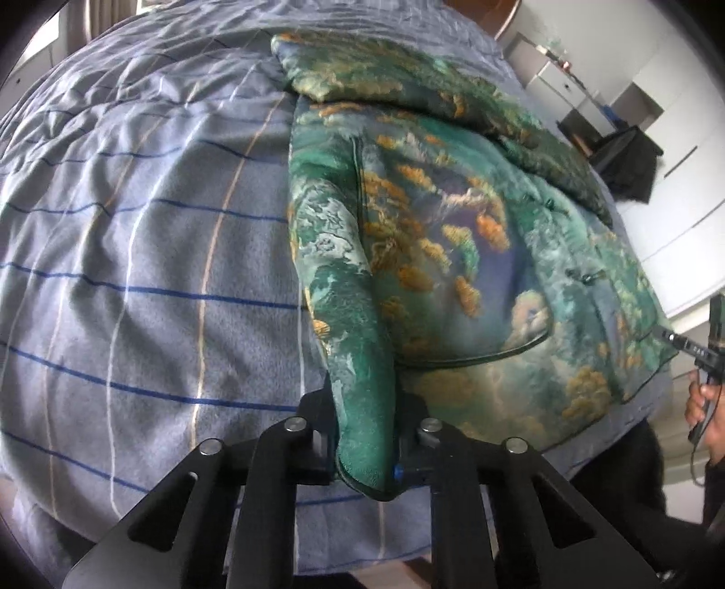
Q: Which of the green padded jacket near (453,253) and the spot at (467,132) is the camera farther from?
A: The spot at (467,132).
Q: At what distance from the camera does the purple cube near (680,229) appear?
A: This image doesn't seem to have a purple cube in it.
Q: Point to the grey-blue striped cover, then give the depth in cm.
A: (135,271), 10.5 cm
